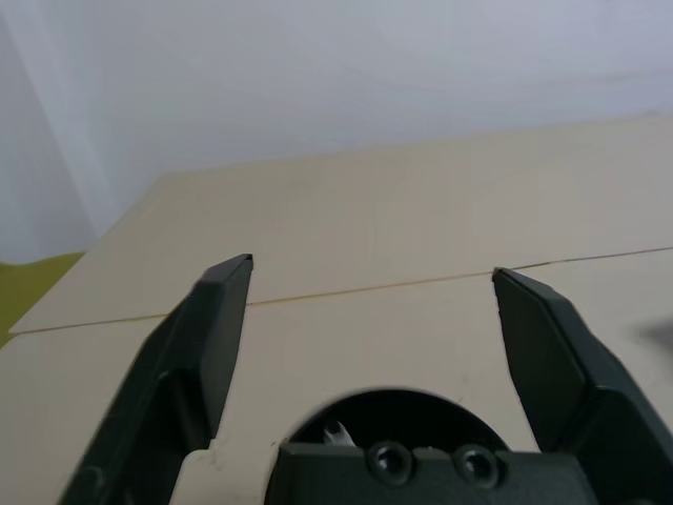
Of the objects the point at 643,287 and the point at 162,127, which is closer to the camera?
the point at 643,287

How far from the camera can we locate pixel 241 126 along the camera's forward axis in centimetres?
91.9

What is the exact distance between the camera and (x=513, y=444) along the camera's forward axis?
0.271 m

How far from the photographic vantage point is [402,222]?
563 millimetres

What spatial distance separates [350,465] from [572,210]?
56.8 cm

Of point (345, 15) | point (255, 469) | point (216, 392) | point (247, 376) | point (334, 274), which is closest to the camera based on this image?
point (216, 392)

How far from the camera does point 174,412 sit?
3.05 inches

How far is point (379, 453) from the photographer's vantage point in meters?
0.062

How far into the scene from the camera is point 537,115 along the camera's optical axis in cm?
90.1

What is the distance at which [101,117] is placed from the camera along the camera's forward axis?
0.916 m

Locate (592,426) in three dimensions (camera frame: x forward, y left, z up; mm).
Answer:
(79, -50, -33)

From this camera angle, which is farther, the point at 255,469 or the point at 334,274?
the point at 334,274

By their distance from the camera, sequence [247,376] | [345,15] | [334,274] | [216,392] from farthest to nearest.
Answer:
[345,15] → [334,274] → [247,376] → [216,392]

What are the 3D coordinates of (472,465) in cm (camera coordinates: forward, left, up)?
(6.1, -2.1, -3.2)

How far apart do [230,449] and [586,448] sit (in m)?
0.271

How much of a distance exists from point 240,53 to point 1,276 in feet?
2.087

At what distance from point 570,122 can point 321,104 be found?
21.59 inches

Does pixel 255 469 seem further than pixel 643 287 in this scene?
No

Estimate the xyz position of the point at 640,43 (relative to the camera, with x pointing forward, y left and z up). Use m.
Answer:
(0.834, -0.623, 0.431)

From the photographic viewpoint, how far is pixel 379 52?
0.841 metres

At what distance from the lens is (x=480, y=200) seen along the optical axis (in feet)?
1.940

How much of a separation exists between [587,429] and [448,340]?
0.953 feet

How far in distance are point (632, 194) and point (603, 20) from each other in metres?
0.481
